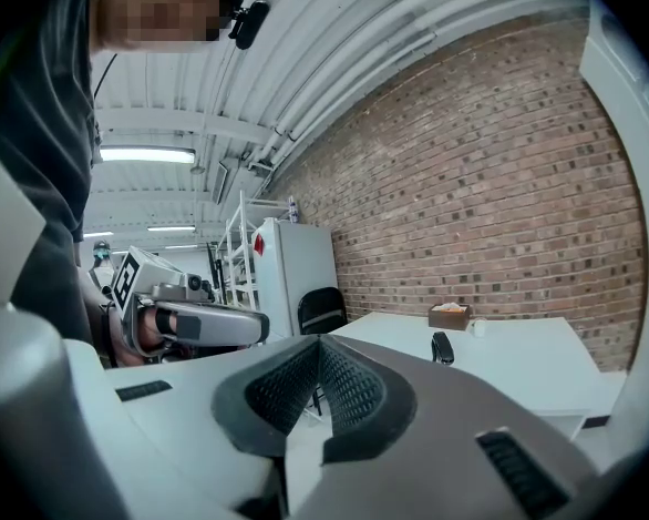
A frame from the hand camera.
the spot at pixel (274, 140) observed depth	149.3 cm
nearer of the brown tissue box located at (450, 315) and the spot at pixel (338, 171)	the brown tissue box located at (450, 315)
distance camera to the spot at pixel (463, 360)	45.8 cm
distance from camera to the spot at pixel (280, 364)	7.4 cm
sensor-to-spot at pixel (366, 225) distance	127.0 cm
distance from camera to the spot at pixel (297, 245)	122.7 cm
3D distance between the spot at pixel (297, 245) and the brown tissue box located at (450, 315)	106.0 cm
